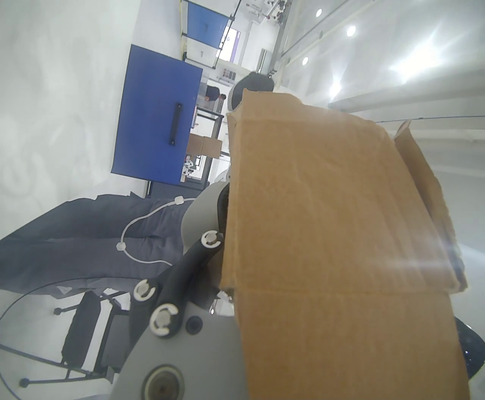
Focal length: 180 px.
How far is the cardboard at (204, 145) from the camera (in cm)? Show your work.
Physical size ≈ 7.7 cm
Edges: (202, 155), (206, 136)
Size in pixels = √((206 − 202)² + (155 − 136)²) = 19 px
Distance = focal length × physical size ÷ size in pixels = 180 × 7.7 ÷ 19 = 72.9 cm
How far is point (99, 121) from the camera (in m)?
0.374
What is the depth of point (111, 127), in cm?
43.8
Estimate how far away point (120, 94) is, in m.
0.448
